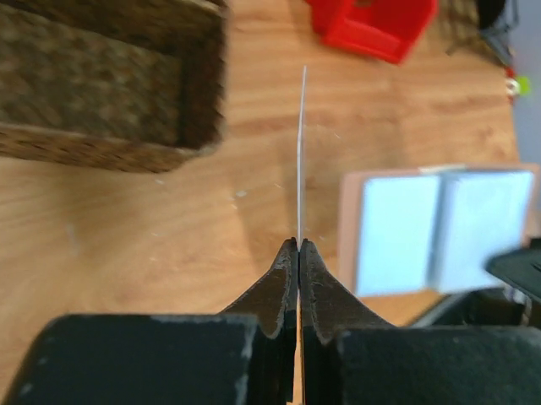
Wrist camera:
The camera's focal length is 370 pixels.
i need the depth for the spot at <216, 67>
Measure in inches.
9.3 in
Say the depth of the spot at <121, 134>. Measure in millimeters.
273 mm
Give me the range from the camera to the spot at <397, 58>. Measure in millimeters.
399 mm
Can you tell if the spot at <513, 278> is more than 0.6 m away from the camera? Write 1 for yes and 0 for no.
0
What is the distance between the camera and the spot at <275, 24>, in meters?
0.351 m
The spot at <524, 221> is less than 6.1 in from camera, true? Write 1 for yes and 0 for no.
0
